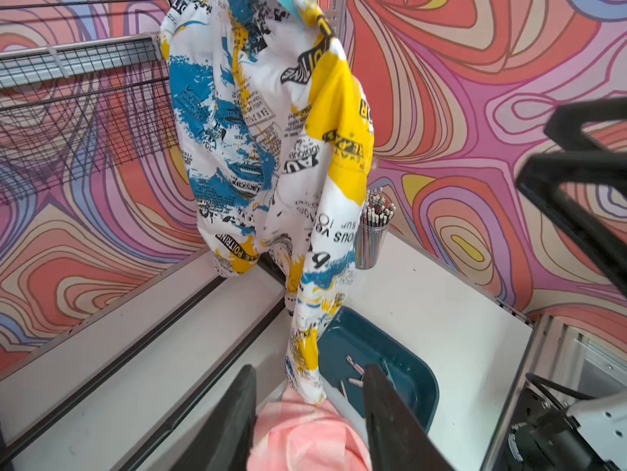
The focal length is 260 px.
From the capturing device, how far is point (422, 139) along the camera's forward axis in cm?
65.2

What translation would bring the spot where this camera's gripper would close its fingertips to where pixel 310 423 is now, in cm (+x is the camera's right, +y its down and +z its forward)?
(-0.3, 19.0, 26.5)

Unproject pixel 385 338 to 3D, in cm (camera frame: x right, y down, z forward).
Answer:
(14.0, 18.9, 52.1)

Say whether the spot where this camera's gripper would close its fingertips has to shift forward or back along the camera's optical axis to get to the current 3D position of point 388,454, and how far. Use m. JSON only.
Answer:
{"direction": "back", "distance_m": 0.022}

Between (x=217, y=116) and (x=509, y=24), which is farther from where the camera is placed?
(x=509, y=24)

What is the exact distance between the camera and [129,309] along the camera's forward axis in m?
0.592

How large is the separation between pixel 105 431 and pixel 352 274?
51.2 cm

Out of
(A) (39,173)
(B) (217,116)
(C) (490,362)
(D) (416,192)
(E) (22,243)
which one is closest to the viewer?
(B) (217,116)

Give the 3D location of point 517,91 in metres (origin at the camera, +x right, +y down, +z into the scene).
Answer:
(0.371, -0.245, 0.482)

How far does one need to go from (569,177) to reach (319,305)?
0.204m

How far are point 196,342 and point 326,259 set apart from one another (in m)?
0.460

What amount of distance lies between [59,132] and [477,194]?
81.9cm

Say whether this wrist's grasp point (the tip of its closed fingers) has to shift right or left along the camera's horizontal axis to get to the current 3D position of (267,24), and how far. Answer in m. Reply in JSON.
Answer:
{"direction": "left", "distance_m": 0.037}

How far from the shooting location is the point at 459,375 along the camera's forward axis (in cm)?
54.4

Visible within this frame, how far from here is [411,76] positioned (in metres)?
0.599

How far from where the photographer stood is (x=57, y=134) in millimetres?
410

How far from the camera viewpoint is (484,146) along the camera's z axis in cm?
56.2

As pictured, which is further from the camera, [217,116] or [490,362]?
[490,362]

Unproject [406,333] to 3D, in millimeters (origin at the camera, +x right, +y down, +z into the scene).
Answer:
(206, 204, 593)

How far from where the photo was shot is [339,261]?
23.2 cm

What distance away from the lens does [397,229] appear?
0.852 m

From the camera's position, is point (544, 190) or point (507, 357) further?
point (507, 357)

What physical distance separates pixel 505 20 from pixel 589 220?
531 millimetres

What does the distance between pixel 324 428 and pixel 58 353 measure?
0.554 metres

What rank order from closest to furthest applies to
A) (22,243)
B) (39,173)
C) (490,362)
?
(39,173) < (22,243) < (490,362)

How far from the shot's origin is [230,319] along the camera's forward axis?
0.589m

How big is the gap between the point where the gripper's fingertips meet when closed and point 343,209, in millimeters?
128
